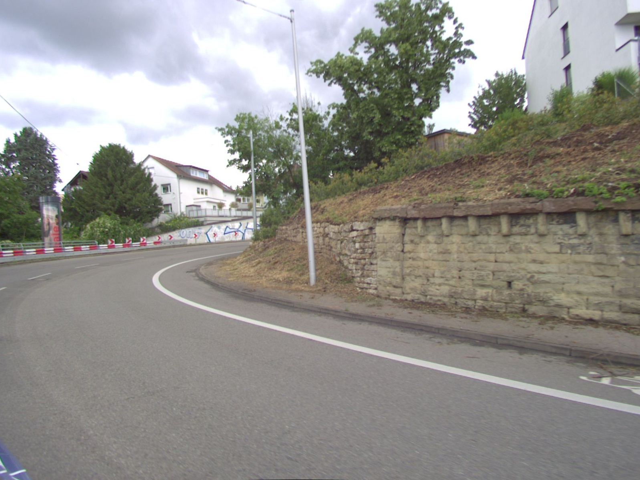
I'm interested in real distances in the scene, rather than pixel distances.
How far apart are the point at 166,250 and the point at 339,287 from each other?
1354 inches

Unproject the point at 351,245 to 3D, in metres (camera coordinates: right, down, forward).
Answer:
(0.90, 0.15, 11.57)

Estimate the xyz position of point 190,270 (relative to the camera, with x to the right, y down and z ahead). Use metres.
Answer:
(-7.49, 1.69, 22.65)

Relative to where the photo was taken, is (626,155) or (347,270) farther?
(347,270)

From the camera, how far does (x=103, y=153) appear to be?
46460 millimetres

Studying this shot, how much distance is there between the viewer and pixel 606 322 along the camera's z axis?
6.96 meters

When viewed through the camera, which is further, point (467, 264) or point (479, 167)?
point (479, 167)

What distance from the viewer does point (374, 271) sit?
10409mm

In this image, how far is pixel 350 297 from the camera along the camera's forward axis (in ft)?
34.5

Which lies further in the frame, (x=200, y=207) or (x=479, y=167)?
(x=200, y=207)

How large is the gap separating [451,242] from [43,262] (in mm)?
28732

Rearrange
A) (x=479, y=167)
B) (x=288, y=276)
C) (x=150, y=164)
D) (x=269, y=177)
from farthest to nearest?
(x=150, y=164)
(x=269, y=177)
(x=288, y=276)
(x=479, y=167)

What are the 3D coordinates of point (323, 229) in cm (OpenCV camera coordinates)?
(12, -37, 1421)

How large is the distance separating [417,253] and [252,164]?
83.0ft

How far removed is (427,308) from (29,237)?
59.5m

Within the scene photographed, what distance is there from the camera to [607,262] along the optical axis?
7.01 m

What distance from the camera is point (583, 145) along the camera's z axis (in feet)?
31.2

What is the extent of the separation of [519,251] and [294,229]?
451 inches

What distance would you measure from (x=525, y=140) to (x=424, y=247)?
5156 mm

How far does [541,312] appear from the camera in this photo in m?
7.64

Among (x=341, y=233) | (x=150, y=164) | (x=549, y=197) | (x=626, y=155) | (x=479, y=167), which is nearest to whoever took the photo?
(x=549, y=197)

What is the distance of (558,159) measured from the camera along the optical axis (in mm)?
9446

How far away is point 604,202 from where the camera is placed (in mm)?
6898
